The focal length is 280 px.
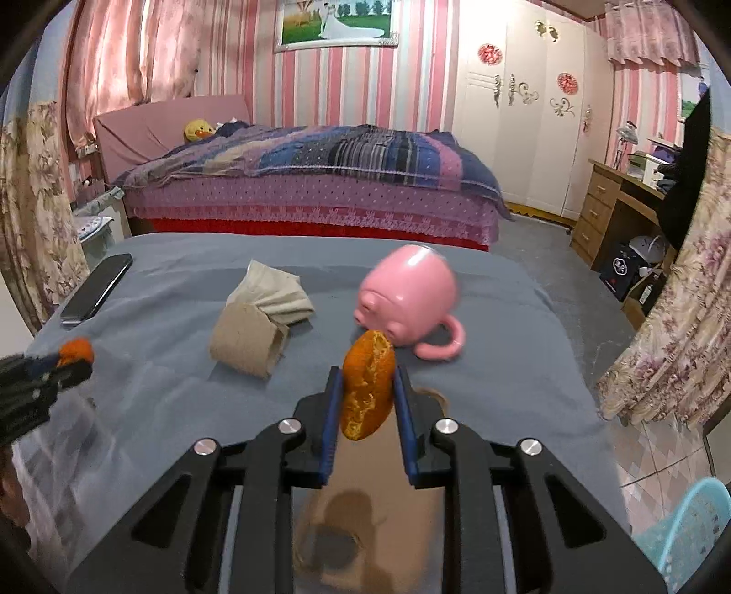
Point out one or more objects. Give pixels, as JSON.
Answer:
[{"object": "pale blue basket", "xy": [689, 530]}]

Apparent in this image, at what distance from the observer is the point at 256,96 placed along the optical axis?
241.5 cm

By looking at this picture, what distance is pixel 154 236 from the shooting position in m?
0.393

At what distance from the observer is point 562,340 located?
0.255 metres

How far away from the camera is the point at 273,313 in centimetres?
24.4

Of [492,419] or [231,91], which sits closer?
[492,419]

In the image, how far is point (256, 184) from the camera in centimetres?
107.2

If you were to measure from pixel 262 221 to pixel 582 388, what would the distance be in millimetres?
1261

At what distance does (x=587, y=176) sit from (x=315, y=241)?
281.5cm

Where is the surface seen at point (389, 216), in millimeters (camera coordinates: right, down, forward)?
(92, -329, 1083)

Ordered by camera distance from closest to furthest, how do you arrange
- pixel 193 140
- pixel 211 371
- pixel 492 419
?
pixel 492 419
pixel 211 371
pixel 193 140

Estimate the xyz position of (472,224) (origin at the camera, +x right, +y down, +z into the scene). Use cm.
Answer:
(41.6, -29.6, 102.6)

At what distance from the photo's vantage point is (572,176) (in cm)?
189.6

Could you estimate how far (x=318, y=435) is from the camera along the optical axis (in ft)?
0.248

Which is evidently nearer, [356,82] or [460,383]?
[460,383]

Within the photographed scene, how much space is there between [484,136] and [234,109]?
2.545 m

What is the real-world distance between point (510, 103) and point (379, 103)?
132.7 centimetres

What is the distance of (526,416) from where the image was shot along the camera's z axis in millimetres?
185
